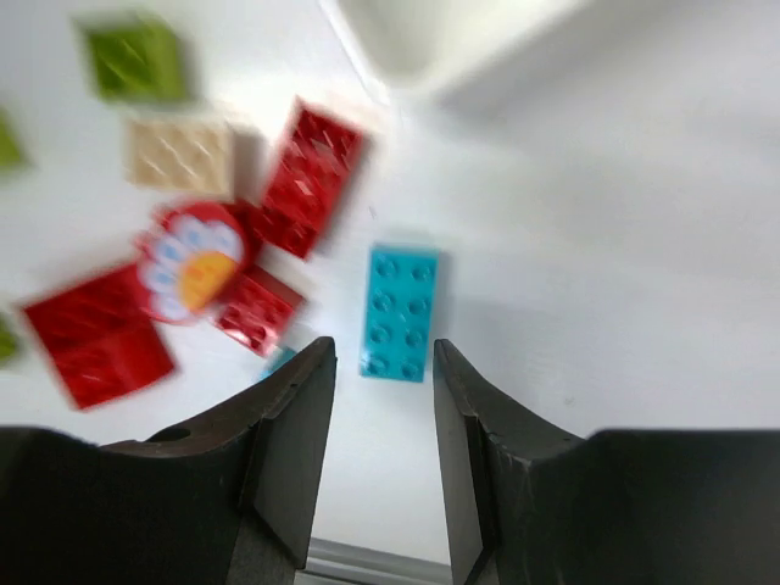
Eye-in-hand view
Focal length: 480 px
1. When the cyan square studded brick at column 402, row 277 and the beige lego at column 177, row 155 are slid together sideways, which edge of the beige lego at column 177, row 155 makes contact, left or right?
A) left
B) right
B
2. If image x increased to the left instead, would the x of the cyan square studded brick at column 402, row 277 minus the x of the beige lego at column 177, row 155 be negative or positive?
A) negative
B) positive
A
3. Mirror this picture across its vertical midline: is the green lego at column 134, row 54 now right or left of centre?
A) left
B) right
B
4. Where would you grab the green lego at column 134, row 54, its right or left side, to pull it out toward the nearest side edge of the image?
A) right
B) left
B
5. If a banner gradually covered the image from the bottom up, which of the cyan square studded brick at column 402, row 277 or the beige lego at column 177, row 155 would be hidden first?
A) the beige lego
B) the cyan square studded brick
B
